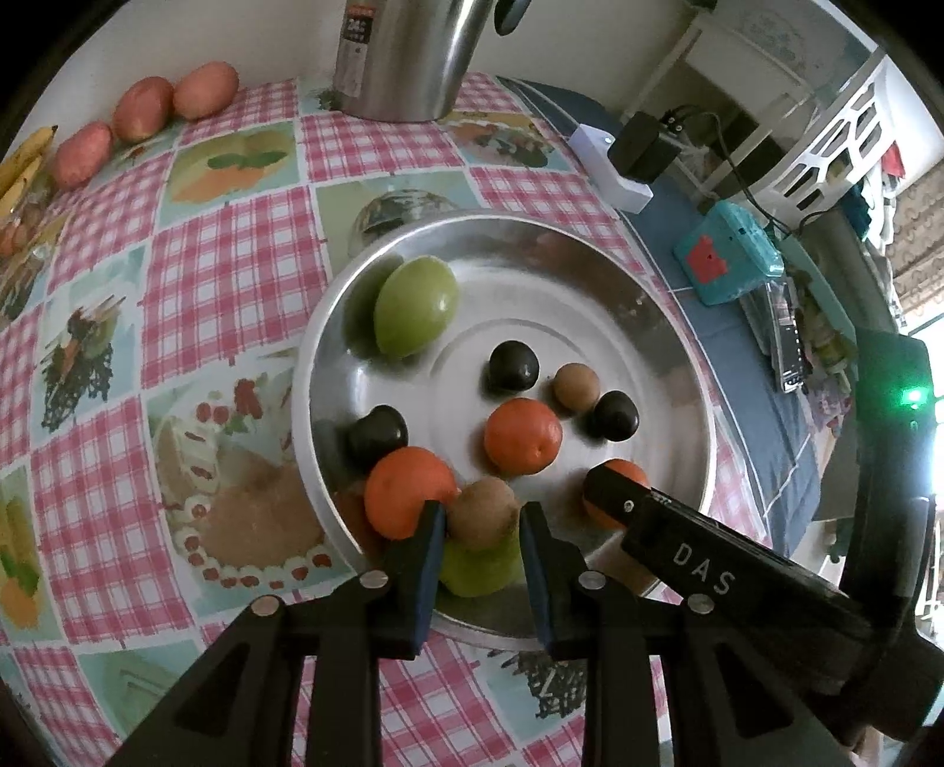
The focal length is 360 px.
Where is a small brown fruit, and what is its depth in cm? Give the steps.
Position in the image: (577, 387)
Opposite edges: (558, 370), (593, 405)
Apparent size = √((593 - 558)² + (405 - 370)²) = 49 px
Real size ≈ 2.7 cm
Distance = focal length · real size / apparent size = 360 · 2.7 / 49 = 19.8 cm
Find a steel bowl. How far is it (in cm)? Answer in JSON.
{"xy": [666, 330], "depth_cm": 21.4}
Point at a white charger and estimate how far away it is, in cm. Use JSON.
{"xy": [626, 193], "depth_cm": 27.3}
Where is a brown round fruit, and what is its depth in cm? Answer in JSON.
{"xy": [482, 510], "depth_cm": 12.0}
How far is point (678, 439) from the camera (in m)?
0.21
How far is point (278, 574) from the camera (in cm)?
13.7
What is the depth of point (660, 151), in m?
0.23
